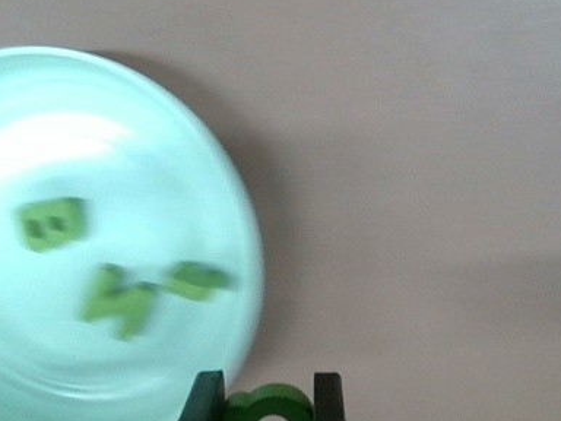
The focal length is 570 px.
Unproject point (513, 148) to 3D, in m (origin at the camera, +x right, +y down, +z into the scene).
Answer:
(0.093, -0.025, 0.221)

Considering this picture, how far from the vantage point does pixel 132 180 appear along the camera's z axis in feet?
0.81

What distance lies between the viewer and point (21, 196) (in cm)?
25.6

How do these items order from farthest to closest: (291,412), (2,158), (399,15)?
(2,158) → (399,15) → (291,412)

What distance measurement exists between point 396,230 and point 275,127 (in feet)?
0.22

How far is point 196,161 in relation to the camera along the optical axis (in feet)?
0.78

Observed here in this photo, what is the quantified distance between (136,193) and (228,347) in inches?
3.08

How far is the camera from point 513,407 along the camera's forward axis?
0.802 ft

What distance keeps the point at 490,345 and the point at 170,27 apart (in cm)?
19.0

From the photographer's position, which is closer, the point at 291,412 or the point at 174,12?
the point at 291,412

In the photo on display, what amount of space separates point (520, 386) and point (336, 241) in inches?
4.03

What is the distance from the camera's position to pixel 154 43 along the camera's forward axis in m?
0.23

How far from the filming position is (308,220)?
0.787 feet

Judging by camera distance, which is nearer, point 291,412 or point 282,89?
point 291,412

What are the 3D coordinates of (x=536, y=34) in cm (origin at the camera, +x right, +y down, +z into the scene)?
(9.9, -6.8, 21.0)

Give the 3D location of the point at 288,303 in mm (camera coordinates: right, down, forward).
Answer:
(4, 40, 249)

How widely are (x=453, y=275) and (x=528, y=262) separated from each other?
31 millimetres

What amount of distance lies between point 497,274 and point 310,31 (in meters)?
0.13

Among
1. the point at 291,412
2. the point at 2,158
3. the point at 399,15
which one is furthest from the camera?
the point at 2,158

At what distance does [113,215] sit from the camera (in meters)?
0.25

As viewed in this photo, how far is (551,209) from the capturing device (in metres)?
0.22

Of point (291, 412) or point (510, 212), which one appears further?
point (510, 212)

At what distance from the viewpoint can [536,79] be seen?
214 mm
